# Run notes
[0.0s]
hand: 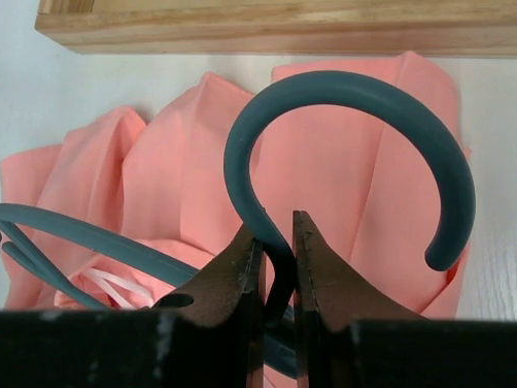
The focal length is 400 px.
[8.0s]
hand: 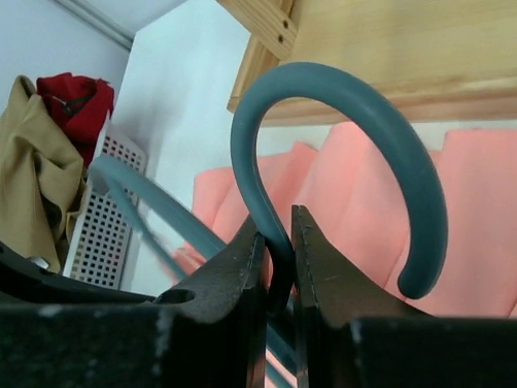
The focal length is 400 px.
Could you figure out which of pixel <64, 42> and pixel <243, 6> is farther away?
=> Looks like pixel <64, 42>.
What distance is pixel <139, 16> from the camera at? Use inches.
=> I'd estimate 31.0 inches.
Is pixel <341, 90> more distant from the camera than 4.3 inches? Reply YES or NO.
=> NO
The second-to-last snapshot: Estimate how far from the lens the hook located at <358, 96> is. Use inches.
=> Somewhere near 3.6 inches.
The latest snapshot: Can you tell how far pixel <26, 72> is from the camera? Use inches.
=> I'd say 33.2 inches.
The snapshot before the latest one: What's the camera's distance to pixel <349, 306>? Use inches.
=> 2.7 inches.
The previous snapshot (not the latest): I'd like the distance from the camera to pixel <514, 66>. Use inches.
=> Looks like 11.0 inches.
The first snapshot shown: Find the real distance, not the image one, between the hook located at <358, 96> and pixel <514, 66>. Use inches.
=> Just about 9.9 inches.
